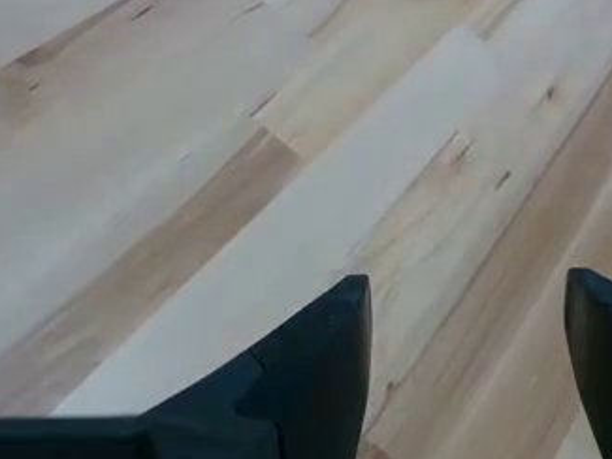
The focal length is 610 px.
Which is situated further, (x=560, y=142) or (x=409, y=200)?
(x=560, y=142)

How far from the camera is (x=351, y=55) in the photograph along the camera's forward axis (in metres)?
0.34

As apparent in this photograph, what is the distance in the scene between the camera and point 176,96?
0.31m

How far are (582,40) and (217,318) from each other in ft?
0.99

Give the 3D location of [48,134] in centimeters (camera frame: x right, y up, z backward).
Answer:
(-11.2, 4.3, -28.9)

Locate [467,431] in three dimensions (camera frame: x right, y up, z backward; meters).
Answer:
(0.071, -0.089, -0.264)

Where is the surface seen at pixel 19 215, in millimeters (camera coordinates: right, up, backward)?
(-115, 6, -272)

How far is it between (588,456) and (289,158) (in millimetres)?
199

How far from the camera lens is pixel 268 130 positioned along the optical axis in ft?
1.02

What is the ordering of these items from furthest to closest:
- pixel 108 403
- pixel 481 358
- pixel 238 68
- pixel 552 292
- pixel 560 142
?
1. pixel 560 142
2. pixel 238 68
3. pixel 552 292
4. pixel 481 358
5. pixel 108 403

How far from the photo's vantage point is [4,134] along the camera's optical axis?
285mm

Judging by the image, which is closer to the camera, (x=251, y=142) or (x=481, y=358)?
(x=481, y=358)

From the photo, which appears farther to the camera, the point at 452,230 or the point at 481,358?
the point at 452,230

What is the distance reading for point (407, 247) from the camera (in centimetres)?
29.7

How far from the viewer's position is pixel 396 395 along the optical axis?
26.6cm

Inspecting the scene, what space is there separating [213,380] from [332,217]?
228 millimetres

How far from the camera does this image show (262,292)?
0.28 m

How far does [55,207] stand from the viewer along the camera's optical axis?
0.904 ft

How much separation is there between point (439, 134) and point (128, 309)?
17.9 cm

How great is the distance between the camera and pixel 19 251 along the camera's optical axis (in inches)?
10.47

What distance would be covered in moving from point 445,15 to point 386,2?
0.04 metres

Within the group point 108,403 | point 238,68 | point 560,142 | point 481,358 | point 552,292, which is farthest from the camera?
point 560,142
